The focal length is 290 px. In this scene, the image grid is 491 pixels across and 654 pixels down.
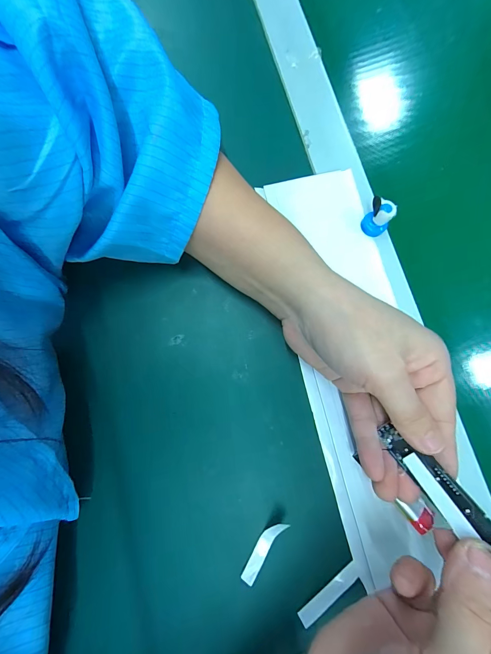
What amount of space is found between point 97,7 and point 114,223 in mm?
116

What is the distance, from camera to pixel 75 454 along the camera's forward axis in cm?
19.4

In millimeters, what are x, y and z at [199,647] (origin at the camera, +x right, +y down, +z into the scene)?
(-29, 202, 182)

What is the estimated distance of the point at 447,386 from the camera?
15.3 centimetres

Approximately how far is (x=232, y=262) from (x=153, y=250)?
5.4cm

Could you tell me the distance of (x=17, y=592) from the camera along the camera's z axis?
0.15 meters

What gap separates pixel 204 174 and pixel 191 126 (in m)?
0.03

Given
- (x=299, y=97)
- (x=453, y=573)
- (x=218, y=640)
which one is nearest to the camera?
(x=453, y=573)

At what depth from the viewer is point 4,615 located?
0.14 m

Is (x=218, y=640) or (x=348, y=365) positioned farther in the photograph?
(x=218, y=640)

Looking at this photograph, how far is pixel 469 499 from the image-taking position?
0.494 ft

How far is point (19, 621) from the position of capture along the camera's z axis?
0.476ft

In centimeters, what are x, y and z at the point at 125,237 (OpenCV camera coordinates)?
(-7.3, -5.4, 17.4)

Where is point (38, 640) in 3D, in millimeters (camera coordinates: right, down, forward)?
(-106, 162, 149)

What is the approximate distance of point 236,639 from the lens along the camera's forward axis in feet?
0.59

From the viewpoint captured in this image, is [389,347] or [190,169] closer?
[389,347]

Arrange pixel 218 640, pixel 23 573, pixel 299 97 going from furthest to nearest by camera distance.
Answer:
1. pixel 299 97
2. pixel 218 640
3. pixel 23 573

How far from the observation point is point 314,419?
0.661 feet

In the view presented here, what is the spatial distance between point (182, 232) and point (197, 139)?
5.2cm

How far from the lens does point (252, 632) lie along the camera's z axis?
0.18 metres

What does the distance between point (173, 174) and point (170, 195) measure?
0.44 inches

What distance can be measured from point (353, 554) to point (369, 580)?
0.01m

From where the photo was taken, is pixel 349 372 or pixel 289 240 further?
pixel 289 240
